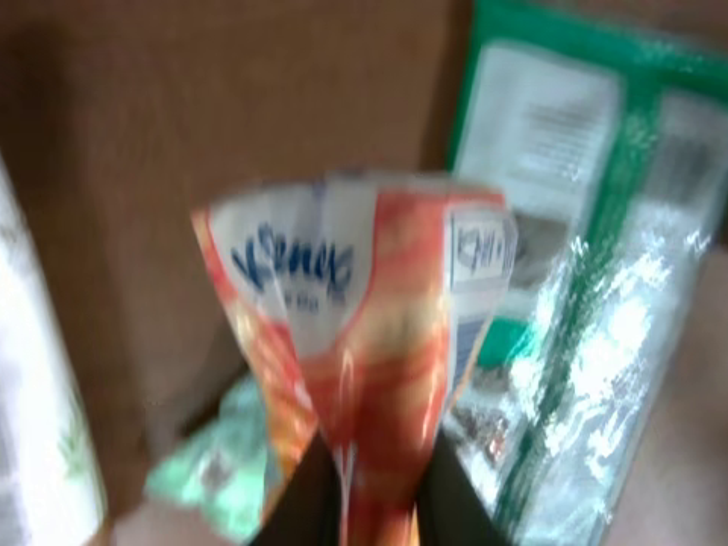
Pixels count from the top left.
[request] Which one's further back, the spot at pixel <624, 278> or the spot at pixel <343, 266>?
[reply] The spot at pixel <624, 278>.
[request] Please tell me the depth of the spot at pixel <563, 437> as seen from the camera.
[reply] 24.2 centimetres.
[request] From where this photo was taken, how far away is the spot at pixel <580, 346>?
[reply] 22.7 centimetres.
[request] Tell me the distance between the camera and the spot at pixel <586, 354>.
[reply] 22.9 centimetres.
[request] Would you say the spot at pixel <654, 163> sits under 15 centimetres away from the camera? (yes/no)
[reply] No.
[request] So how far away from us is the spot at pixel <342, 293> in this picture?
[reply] 8.3 centimetres.
